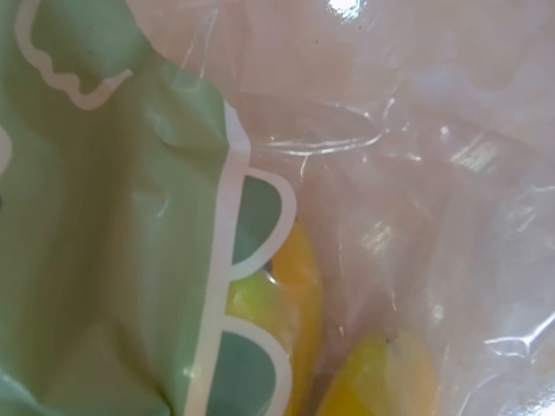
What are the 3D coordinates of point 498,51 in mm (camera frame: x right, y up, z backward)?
(72, 47, -146)

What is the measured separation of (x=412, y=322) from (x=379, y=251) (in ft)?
0.09

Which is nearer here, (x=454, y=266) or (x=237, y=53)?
(x=454, y=266)

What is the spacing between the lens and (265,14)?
0.17 metres

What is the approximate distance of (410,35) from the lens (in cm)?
15.4

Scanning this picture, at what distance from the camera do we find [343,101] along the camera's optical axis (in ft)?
0.53

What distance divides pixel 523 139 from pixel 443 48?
0.04m

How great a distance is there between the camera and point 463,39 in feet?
0.49

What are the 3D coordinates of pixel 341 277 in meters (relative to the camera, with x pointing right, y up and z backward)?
(0.025, -0.026, -0.161)

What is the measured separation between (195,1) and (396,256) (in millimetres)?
126

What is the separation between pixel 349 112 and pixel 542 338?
0.323ft

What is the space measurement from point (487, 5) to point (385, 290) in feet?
0.31

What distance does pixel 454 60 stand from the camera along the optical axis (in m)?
0.15

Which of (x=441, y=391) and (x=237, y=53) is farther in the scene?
(x=237, y=53)

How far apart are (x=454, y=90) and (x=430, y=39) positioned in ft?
0.06

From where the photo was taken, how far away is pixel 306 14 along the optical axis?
0.17m

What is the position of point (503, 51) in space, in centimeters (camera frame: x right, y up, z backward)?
(7.3, 4.7, -14.6)

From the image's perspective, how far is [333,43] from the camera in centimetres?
16.2

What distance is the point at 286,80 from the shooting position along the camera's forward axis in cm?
16.7

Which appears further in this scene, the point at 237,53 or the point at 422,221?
the point at 237,53

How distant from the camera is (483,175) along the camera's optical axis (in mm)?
147
